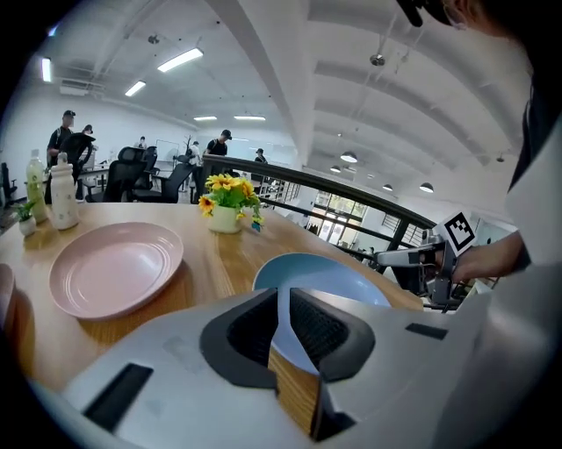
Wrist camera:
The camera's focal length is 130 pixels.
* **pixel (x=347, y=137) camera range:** 4.381 m
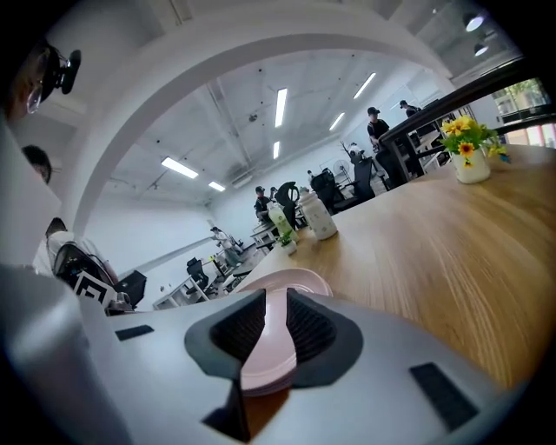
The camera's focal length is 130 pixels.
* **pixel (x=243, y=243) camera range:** 5.406 m
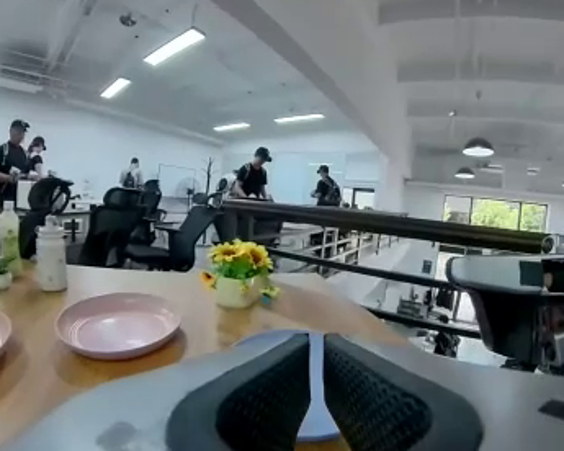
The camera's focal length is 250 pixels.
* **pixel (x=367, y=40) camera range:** 2.571 m
